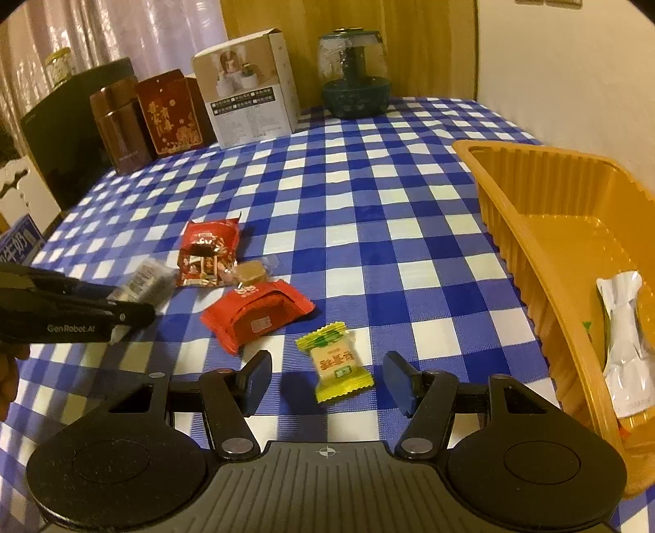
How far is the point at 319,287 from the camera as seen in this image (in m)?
0.224

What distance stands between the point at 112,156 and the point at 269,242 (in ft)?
1.588

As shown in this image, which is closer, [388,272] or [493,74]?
[388,272]

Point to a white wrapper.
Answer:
[626, 340]

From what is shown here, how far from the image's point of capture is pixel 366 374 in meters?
0.166

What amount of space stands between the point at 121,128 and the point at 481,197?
610mm

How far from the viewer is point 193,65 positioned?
36.7cm

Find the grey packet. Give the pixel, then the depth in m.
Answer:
(141, 281), 0.234 m

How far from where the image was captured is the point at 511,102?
0.422m

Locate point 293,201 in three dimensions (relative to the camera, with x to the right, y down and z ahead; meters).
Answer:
(-0.034, -0.087, 0.315)

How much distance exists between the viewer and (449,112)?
1.571 ft

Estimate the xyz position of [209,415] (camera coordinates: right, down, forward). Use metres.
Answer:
(-0.029, 0.033, 0.067)

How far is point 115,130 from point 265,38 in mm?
338

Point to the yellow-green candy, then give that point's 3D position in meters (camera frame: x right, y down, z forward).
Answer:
(336, 361), at (0.006, 0.044, 0.168)

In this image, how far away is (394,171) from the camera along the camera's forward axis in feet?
1.089

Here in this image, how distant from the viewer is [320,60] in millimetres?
426

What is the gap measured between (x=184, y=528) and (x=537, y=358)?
0.647ft

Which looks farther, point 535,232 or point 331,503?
point 535,232

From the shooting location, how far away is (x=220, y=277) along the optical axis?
23.6 centimetres

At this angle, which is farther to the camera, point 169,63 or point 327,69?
point 169,63

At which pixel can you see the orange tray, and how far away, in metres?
(565, 230), 0.228 metres
